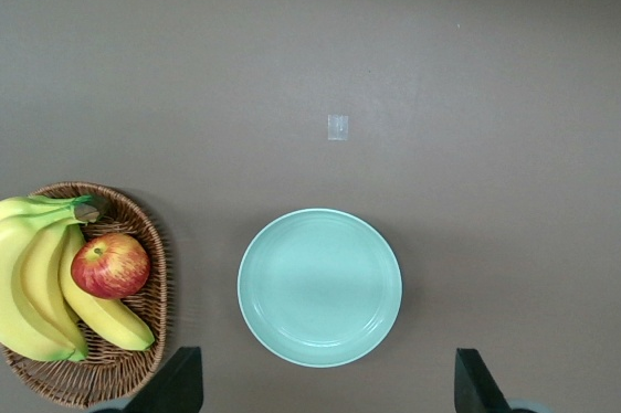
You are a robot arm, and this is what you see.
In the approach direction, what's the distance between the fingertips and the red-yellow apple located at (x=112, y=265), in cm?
30 centimetres

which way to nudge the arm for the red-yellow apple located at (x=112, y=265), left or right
left

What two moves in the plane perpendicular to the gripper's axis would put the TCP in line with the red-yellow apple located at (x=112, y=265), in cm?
left 26 centimetres, down 4 centimetres

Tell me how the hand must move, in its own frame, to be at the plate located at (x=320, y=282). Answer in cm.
left 4 centimetres, down 8 centimetres, forward 36 centimetres

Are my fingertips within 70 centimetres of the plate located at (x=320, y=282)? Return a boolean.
true

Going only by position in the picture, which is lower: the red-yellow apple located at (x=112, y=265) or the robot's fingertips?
the robot's fingertips

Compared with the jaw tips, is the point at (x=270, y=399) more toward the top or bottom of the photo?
bottom

